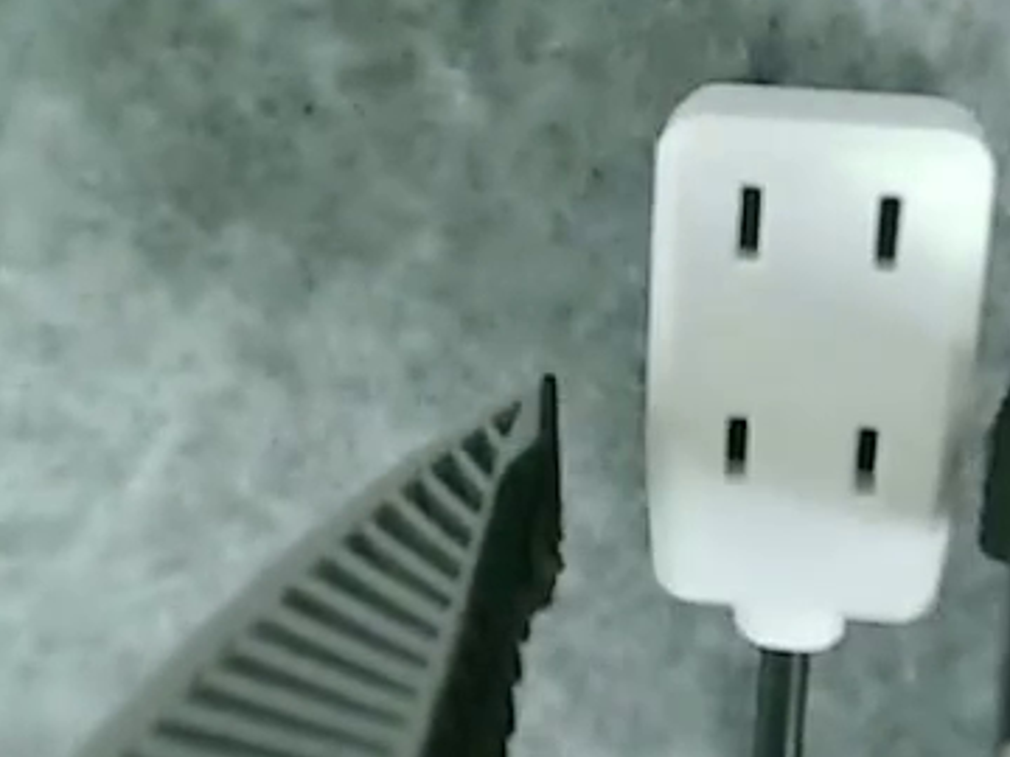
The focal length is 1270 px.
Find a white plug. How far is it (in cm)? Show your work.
Position in the image: (817, 217)
Edge pixels: (649, 361), (969, 381)
Span in pixels = √((969 − 649)² + (381 − 361)²) = 321 px
Physical span ≈ 3.0 cm
Distance from the camera = focal length × physical span ÷ span in pixels = 1270 × 3.0 ÷ 321 = 11.9 cm
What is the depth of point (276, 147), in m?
0.128
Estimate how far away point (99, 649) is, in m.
0.157
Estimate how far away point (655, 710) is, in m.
0.158
